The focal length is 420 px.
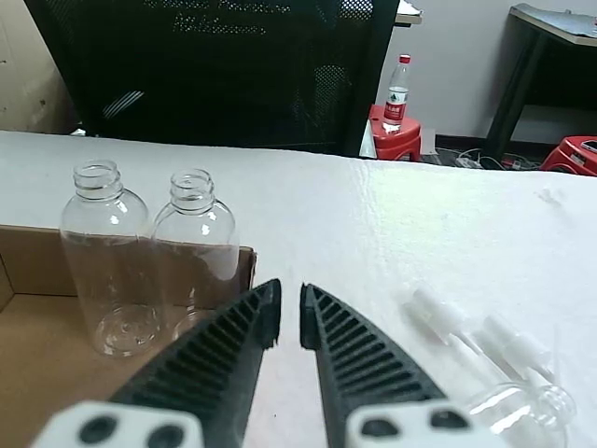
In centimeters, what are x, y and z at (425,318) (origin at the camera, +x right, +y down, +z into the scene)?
(10.4, 7.9, 33.4)

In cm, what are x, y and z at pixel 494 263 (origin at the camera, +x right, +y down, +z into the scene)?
(19.1, 4.3, 40.3)

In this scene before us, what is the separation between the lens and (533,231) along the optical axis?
0.455 m

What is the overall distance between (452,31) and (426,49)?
0.115m

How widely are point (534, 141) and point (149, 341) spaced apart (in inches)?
79.22

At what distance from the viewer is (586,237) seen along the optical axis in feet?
1.494

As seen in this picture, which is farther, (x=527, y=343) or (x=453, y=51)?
(x=453, y=51)

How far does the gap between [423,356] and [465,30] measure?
1.718m

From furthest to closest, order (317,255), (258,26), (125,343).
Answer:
(258,26)
(317,255)
(125,343)

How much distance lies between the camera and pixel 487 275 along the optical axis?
0.387 m

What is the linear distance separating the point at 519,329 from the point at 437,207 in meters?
0.171

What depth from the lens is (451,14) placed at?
1651 mm

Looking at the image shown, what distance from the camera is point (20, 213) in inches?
16.06

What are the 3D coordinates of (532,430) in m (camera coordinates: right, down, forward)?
(0.150, 0.133, 0.265)

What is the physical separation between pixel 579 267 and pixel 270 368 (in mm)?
324

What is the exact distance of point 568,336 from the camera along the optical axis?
33.5 centimetres

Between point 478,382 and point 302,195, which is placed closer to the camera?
point 478,382

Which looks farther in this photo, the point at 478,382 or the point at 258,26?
the point at 258,26

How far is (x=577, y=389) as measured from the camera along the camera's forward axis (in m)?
0.295

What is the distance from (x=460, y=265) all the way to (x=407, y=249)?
50mm

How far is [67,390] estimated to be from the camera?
0.252 metres

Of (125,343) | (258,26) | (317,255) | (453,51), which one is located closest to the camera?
(125,343)

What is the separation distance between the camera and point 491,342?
1.049 feet
